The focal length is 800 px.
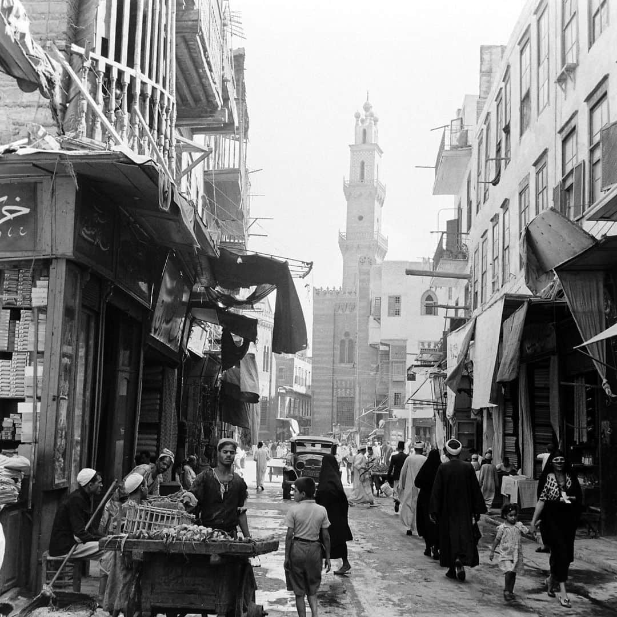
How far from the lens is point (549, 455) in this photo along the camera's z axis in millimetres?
11312

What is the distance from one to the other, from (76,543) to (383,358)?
2818 inches

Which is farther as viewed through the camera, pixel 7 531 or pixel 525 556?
pixel 525 556

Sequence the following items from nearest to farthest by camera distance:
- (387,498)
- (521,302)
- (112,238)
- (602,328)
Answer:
(112,238) < (602,328) < (521,302) < (387,498)

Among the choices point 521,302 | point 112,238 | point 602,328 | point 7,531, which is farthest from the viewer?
point 521,302

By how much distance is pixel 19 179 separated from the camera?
7.87 m

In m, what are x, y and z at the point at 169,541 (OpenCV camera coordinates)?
(-0.97, 1.63, 5.57)

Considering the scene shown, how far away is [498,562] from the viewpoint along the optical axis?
8.48m

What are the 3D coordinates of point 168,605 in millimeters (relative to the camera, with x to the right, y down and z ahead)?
(-1001, 2131, 5703)

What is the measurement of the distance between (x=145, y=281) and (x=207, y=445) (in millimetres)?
11828

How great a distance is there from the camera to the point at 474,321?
15.9m

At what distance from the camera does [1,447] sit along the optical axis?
8.10 m

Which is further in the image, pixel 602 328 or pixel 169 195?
pixel 602 328

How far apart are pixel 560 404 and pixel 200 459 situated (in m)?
10.5

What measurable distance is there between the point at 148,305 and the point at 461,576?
19.0ft

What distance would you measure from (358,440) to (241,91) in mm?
55910

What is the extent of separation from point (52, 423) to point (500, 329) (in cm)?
833

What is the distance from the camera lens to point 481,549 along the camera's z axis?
1266 cm

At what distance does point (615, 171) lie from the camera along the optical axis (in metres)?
10.5

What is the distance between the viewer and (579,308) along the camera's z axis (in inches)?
456

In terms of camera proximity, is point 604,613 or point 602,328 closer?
point 604,613

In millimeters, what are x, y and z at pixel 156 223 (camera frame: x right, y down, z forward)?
(-1940, -1092, 10180)

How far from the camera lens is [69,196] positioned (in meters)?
7.89
